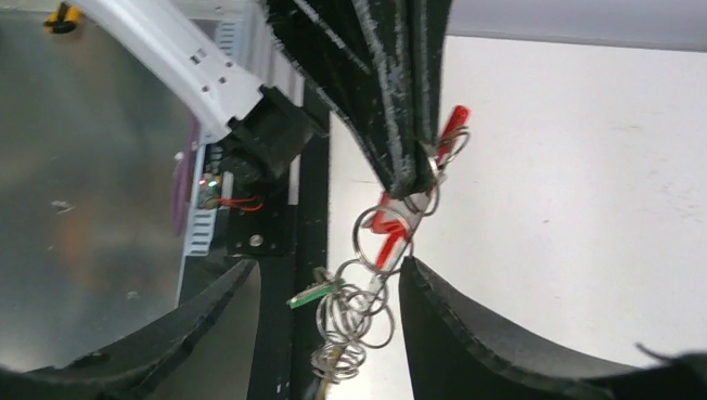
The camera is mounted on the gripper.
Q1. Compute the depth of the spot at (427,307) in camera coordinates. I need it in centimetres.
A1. approx. 10.4 cm

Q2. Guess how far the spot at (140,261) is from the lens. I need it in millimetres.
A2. approx. 522 mm

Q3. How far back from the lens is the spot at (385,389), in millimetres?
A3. approx. 494 mm

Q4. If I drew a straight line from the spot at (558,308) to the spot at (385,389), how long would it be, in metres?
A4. approx. 0.226 m

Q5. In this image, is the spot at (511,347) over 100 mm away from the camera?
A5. no

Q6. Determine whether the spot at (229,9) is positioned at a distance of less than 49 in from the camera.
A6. yes

